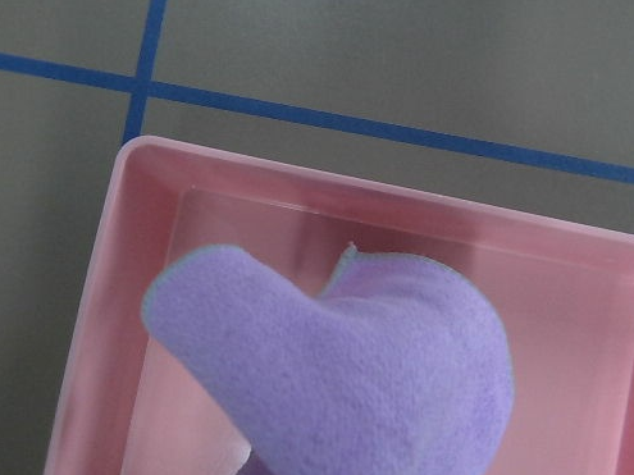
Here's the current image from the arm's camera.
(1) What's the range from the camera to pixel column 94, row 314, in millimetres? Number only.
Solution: 271
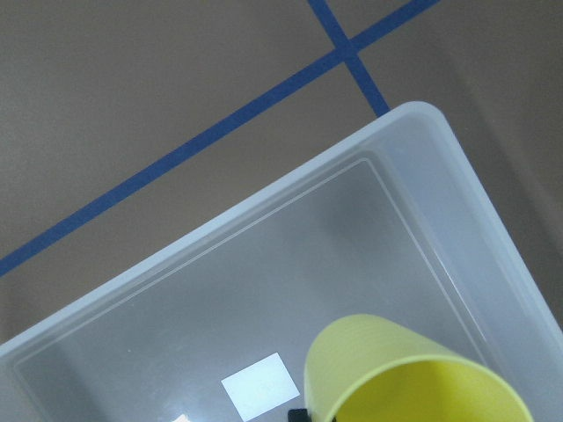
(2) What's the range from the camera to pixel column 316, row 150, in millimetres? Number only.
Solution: 276
